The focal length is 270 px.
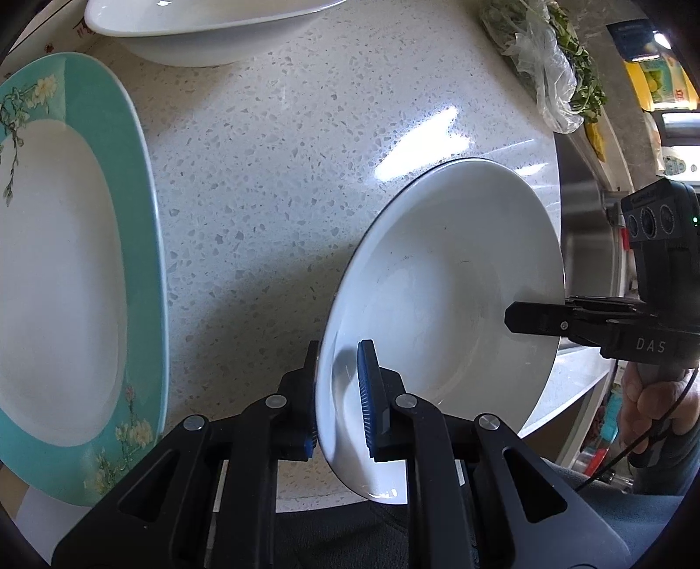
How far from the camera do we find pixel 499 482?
41 mm

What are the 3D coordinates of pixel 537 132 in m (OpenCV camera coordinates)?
(0.269, -0.212, 0.255)

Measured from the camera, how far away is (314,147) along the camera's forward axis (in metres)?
0.151

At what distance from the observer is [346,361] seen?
11.8 cm

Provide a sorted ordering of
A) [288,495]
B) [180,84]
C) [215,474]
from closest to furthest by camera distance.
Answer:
[215,474]
[180,84]
[288,495]

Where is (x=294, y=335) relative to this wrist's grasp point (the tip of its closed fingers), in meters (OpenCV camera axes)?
(-0.029, -0.006, 0.024)

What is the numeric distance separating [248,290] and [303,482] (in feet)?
0.487

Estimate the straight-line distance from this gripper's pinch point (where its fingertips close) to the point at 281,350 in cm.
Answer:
4.2

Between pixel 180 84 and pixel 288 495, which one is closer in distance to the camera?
pixel 180 84

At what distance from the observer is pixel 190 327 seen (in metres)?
0.128

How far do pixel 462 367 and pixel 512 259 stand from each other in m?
0.080

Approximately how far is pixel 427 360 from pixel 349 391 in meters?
0.066

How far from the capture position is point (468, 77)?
20.0 centimetres

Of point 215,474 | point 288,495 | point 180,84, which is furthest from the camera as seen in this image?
point 288,495

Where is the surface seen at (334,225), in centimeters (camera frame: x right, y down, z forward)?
(-0.6, -3.6, 16.0)

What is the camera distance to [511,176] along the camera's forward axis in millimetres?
108

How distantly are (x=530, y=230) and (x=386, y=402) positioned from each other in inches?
5.38

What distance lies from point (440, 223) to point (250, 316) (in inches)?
4.52

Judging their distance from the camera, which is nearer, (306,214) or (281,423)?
(281,423)

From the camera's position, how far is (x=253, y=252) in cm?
14.2

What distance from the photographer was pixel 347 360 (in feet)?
0.391

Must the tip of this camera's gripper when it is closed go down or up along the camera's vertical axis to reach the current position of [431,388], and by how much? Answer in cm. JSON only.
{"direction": "down", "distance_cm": 3.3}

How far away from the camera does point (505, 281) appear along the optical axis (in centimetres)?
15.8

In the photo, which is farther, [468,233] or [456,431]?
[468,233]

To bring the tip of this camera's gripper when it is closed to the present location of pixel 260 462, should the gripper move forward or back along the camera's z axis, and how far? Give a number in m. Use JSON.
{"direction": "back", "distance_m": 0.080}

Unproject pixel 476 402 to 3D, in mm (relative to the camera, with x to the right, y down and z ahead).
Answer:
(92, 81, 160)

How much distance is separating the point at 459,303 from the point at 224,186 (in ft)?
0.514
